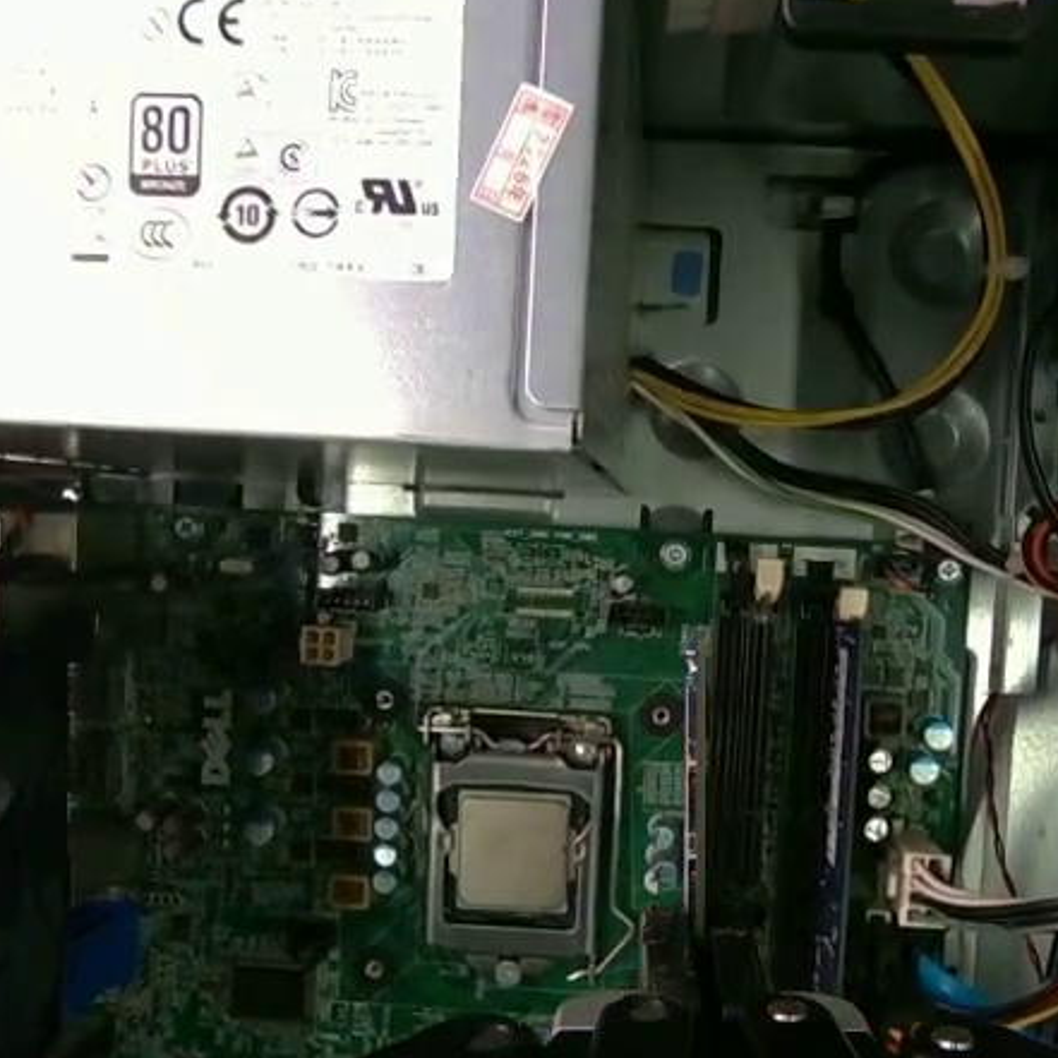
In this image, is the CPU socket narrower than 2.4 cm? Reply YES or NO. Answer: NO
Along its longest axis, how long is the CPU socket? Use a full sentence. Answer: Tip to tip, the CPU socket measures about 7 cm.
How far apart, point to point, are the motherboard at column 406, row 766 and the CPU socket at column 517, row 778? Use a full sentence. Answer: The motherboard at column 406, row 766 and the CPU socket at column 517, row 778 are 3 cm apart.
